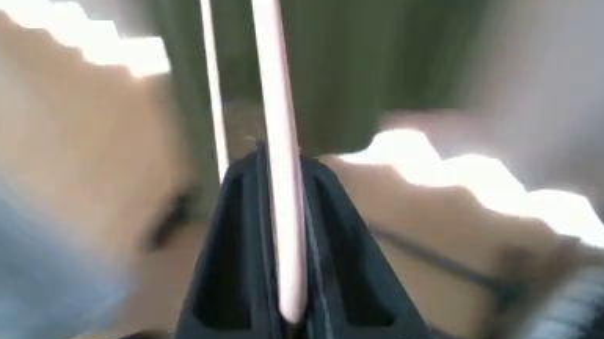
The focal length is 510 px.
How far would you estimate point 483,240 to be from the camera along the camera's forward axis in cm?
118.6

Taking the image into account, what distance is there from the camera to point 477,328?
110.1 cm

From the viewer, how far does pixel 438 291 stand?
1.137m

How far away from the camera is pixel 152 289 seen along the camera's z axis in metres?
1.104

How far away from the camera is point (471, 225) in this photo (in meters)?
1.200

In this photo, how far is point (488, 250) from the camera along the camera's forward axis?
1175 mm

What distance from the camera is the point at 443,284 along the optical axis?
1144 millimetres
